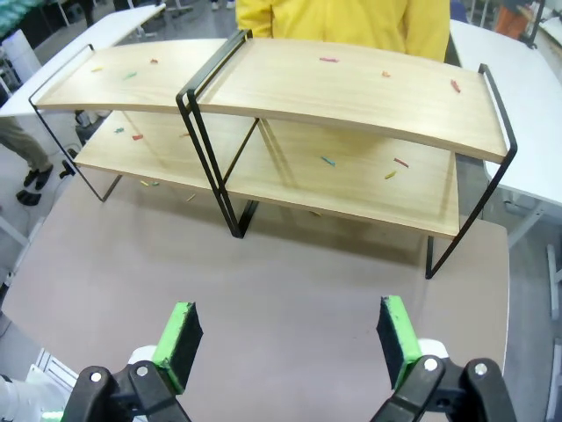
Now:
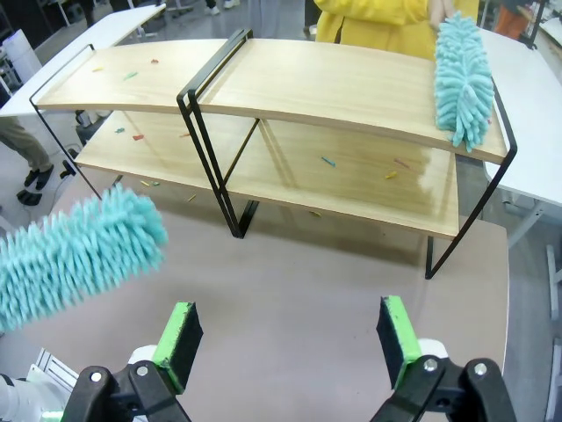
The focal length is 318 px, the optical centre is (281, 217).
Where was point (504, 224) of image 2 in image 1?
[504, 224]
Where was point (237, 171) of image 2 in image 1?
[237, 171]
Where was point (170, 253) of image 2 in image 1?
[170, 253]
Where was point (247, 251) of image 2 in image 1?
[246, 250]
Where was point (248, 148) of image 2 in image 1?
[248, 147]
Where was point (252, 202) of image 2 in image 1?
[252, 202]
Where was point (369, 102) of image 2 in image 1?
[369, 101]
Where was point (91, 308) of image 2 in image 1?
[91, 308]
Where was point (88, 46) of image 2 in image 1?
[87, 46]
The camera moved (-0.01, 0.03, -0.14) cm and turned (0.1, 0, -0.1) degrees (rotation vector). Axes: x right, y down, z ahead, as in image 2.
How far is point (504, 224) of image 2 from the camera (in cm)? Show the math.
Same point in image 1: (504, 224)
Lens distortion: too large to triangulate
Estimated depth: about 146.3 cm
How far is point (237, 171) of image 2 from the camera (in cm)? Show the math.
Same point in image 1: (237, 171)
Lens distortion: small
Without the rotation = (237, 171) rotated by (-0.1, 0, 0.1) degrees = (237, 171)
Disparity in x = 237 - 237 = 0 px, too small to triangulate
Estimated depth: about 55.5 cm
